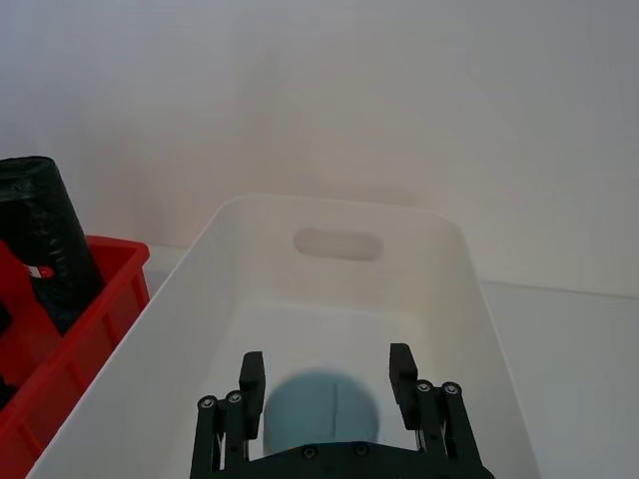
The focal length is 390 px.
is the white box at (338,207) nearer to camera compared to point (64,240)
(Y/N) N
What depth would a depth sensor at the camera report for point (73,69)? Report lengths in centimetres. ~36.7 cm
Point (446,16) — depth? Report lengths in centimetres. ~30.5 cm
